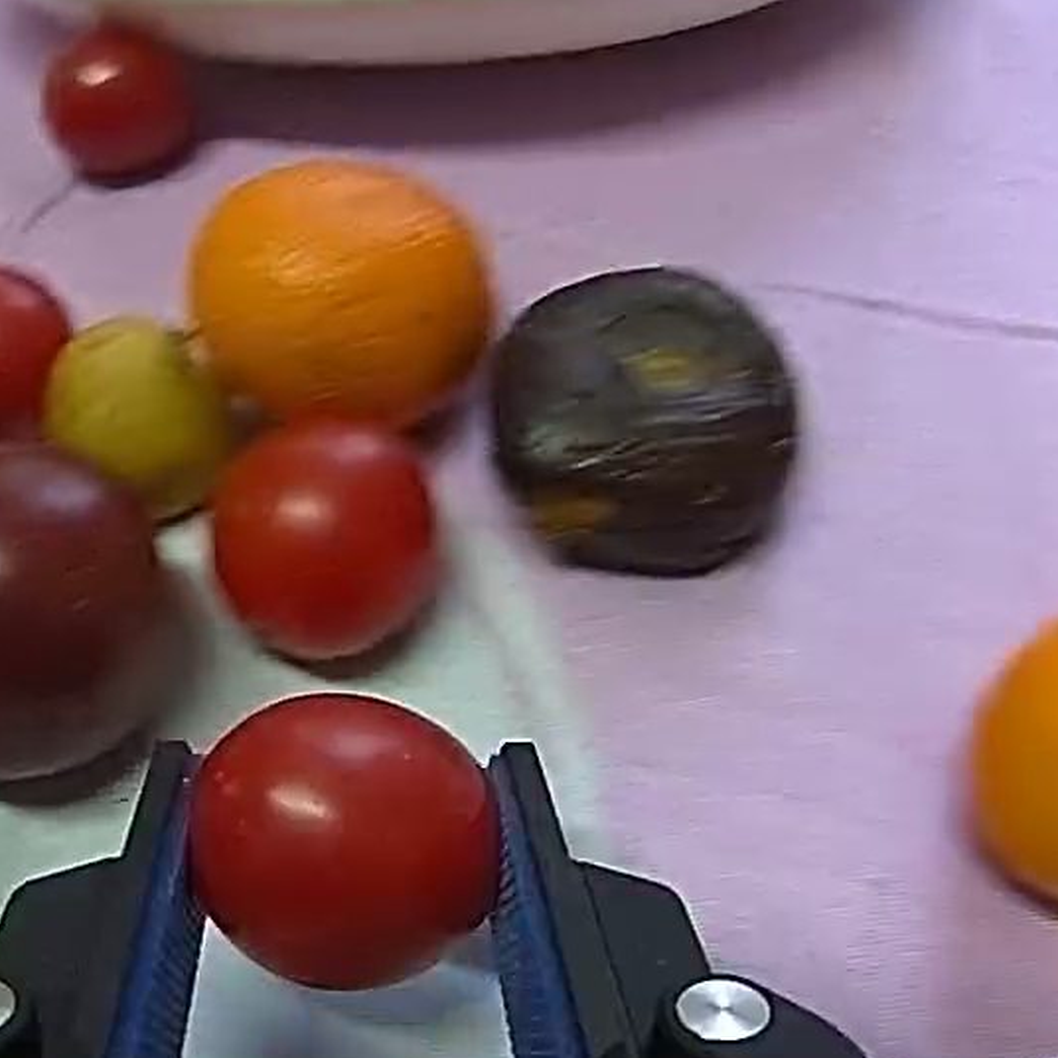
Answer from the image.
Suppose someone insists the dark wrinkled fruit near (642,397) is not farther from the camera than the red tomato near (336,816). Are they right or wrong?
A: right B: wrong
B: wrong
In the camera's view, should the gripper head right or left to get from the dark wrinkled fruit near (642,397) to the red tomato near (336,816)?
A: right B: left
B: left
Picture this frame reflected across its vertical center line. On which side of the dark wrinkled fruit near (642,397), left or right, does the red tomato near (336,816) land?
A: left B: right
B: right
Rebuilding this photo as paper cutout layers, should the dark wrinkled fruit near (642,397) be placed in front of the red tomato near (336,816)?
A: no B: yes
A: no
